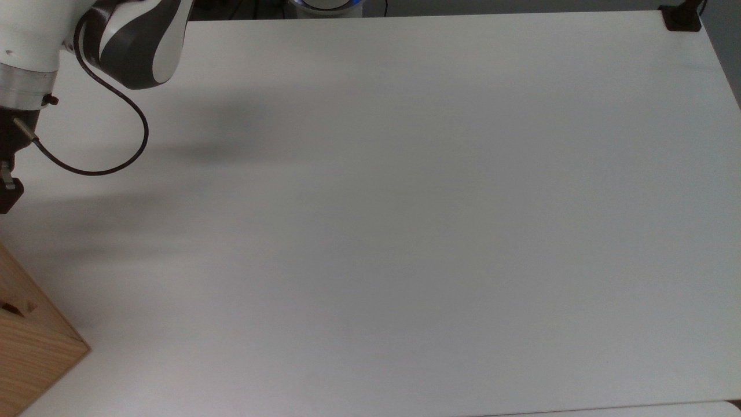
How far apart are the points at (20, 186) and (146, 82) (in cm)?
18.4
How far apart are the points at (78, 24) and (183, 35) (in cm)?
11.3
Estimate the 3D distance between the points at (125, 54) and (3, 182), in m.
0.199
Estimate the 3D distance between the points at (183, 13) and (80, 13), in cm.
11.1
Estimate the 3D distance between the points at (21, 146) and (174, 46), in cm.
20.9
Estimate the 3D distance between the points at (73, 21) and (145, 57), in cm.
8.6
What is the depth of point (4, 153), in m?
0.580
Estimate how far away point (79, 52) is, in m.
0.614
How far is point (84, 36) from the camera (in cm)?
59.0
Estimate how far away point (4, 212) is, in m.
0.611
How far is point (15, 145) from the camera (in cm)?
58.5
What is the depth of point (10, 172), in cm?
59.2
